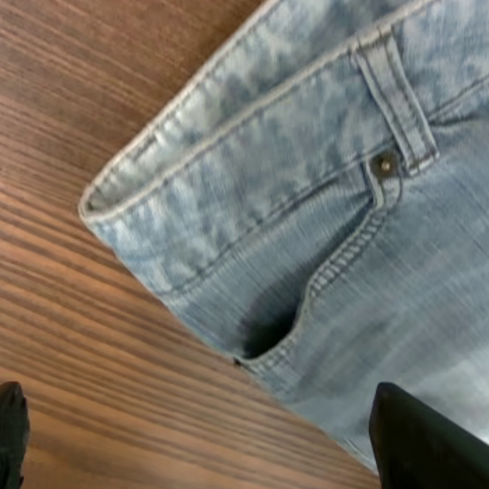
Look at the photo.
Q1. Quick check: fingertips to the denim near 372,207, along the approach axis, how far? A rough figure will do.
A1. Roughly 9 cm

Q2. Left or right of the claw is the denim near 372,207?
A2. Right

